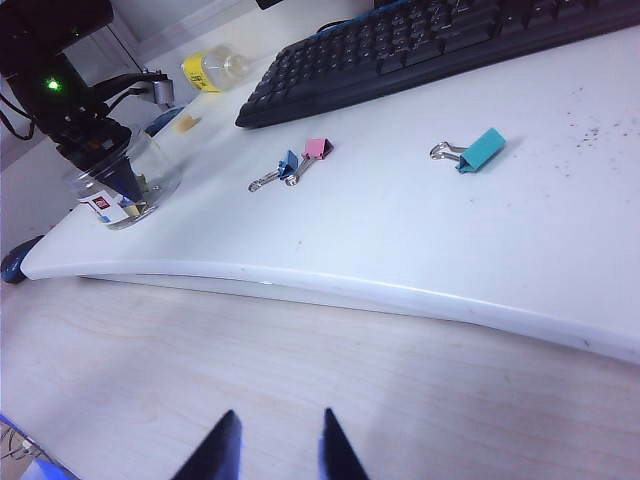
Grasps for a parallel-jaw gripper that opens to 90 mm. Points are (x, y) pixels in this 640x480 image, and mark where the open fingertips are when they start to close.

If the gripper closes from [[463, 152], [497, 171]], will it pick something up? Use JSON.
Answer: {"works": true}

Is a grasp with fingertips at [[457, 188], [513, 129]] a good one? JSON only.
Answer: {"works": true}

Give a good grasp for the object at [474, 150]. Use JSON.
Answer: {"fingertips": [[454, 193], [510, 125]]}

